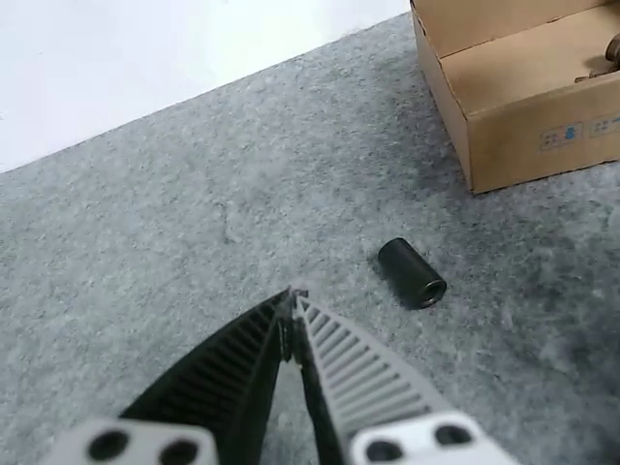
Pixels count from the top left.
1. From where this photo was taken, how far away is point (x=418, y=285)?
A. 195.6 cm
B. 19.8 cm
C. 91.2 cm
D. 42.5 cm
B.
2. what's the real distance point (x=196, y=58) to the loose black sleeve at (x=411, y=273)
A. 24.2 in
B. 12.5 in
B.
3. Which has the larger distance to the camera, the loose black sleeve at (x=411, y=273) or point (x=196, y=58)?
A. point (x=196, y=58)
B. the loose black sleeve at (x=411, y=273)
A.
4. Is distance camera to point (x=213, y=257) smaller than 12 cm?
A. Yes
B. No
B.
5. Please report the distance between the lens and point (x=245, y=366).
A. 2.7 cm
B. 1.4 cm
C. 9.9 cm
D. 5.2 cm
C.
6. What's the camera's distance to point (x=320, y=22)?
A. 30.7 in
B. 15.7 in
B.
